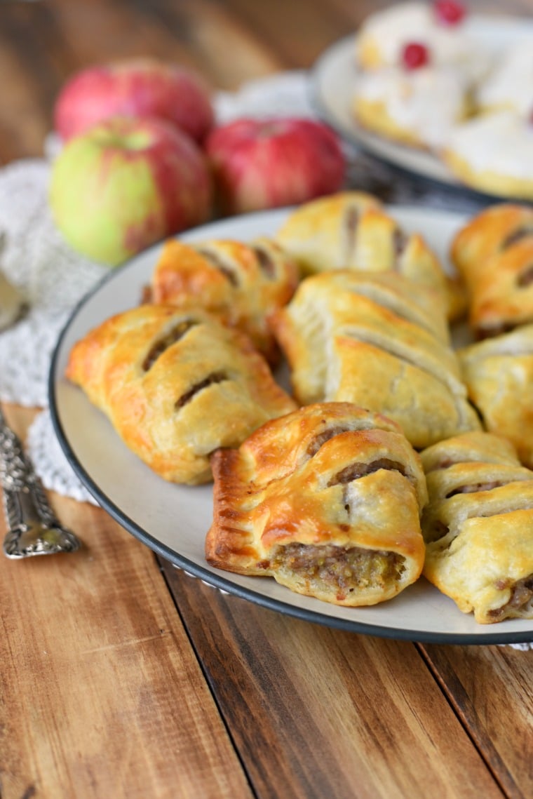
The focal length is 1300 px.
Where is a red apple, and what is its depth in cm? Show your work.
Position in the image: (127, 188)
Edges: (52, 213), (205, 160)
Span in pixels = √((205 - 52)² + (213 - 160)²) = 162 px
Actual span ≈ 7.4 cm
Depth = focal length · actual span / span in pixels = 1300 · 7.4 / 162 = 59.4 cm
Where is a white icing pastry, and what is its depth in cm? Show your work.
Position in the image: (418, 99)
Edges: (356, 82), (464, 112)
Span in pixels = √((464 - 356)² + (112 - 82)²) = 112 px
Actual span ≈ 5.7 cm
Depth = focal length · actual span / span in pixels = 1300 · 5.7 / 112 = 66.2 cm
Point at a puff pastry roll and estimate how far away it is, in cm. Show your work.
Position in the image: (177, 386)
Edges: (74, 346), (287, 412)
Span in pixels = √((287 - 74)² + (412 - 346)²) = 223 px
Actual span ≈ 8.1 cm
Depth = focal length · actual span / span in pixels = 1300 · 8.1 / 223 = 47.2 cm
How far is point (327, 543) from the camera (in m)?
0.41
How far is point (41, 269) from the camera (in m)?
0.61
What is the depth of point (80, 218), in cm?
59.4
